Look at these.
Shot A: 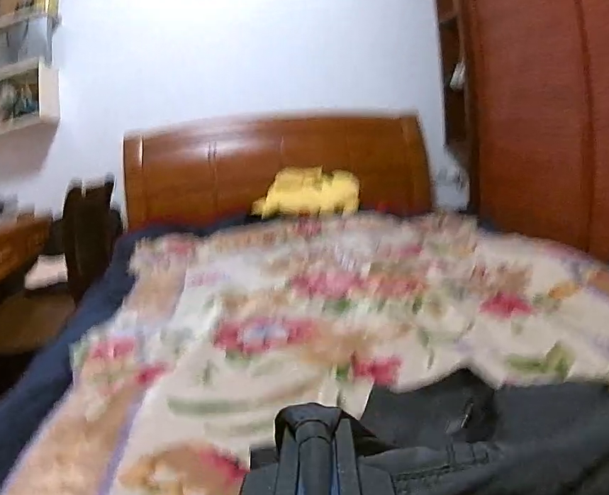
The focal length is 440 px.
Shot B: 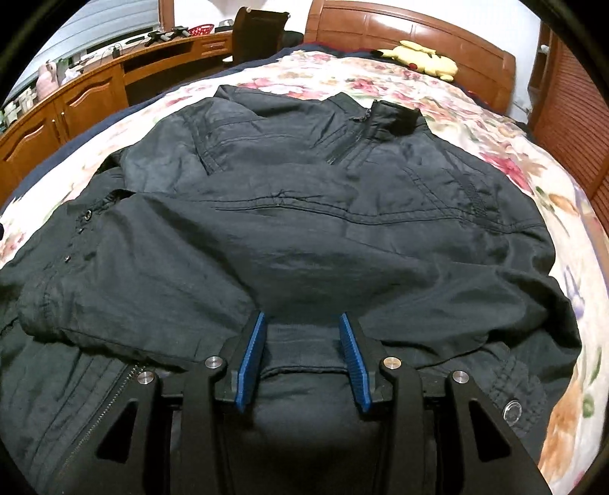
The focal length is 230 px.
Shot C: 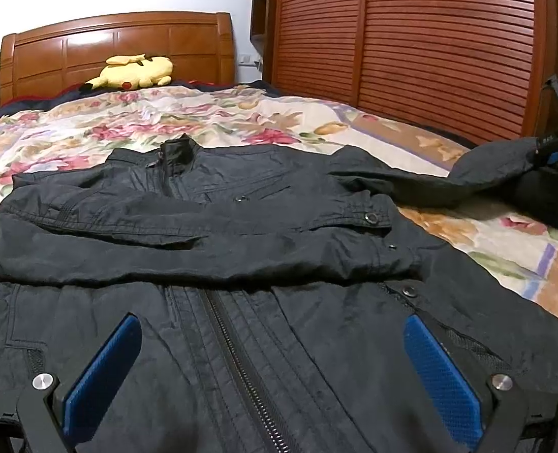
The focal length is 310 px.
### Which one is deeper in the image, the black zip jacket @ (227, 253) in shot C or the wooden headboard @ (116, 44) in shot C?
The wooden headboard.

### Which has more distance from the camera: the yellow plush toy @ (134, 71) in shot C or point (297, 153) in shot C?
The yellow plush toy @ (134, 71) in shot C.

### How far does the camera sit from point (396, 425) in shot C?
0.13 m.

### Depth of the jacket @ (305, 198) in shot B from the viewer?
0.18 m.

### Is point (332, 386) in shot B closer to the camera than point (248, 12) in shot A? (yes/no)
Yes.

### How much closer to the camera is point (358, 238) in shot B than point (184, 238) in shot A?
1.40 m.

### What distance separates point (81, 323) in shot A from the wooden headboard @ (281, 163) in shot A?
1.15 m.

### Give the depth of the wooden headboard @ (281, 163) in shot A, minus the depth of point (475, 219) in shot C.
1.43 m.

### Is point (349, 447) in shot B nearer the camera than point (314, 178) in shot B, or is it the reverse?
Point (349, 447) in shot B.

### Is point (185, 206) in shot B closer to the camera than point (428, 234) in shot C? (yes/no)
Yes.

